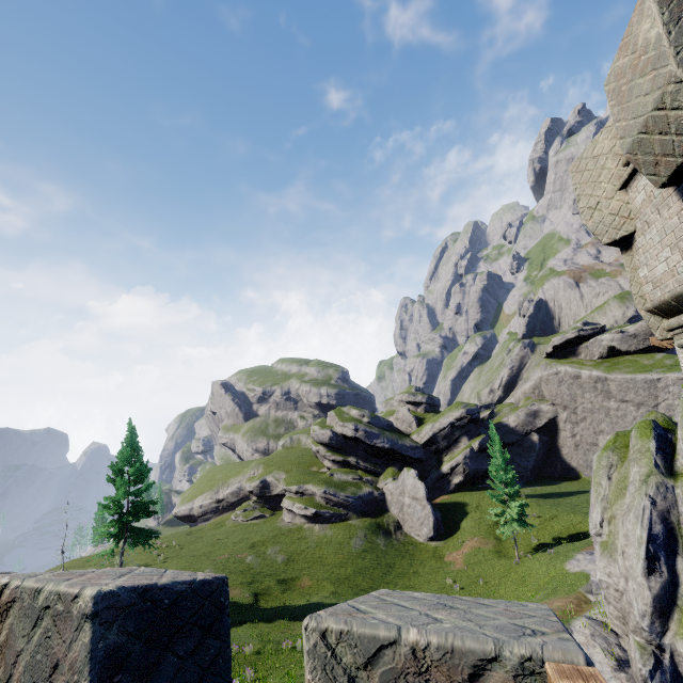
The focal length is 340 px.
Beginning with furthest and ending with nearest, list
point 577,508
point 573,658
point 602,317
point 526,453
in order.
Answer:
1. point 602,317
2. point 526,453
3. point 577,508
4. point 573,658

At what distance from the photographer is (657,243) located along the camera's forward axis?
5199mm

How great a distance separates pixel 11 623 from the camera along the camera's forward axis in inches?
105

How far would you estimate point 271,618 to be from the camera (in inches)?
1077

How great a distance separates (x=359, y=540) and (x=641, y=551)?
33775 millimetres

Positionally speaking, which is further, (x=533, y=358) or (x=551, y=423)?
(x=533, y=358)

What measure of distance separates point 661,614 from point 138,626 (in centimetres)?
2024

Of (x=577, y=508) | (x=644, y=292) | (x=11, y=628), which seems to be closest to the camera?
(x=11, y=628)

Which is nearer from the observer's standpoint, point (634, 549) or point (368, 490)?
point (634, 549)

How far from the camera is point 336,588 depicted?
34.2 metres

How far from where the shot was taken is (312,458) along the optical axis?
6150 centimetres

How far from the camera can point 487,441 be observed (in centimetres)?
5341

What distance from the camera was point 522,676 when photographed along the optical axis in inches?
57.9

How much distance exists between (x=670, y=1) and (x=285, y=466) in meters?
62.4

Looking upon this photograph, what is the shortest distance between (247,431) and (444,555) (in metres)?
51.8

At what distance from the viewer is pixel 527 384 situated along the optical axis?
62.2 metres

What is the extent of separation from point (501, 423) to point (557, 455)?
10185mm

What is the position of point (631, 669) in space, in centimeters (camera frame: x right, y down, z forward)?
(1190, 1348, 1403)

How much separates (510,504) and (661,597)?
22.5 m

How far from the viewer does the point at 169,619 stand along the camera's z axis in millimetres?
2904

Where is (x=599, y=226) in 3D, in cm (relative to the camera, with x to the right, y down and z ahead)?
(469, -209, 622)

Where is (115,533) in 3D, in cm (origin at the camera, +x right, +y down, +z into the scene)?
(-1832, 1555, 2772)

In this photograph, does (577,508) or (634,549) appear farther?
(577,508)
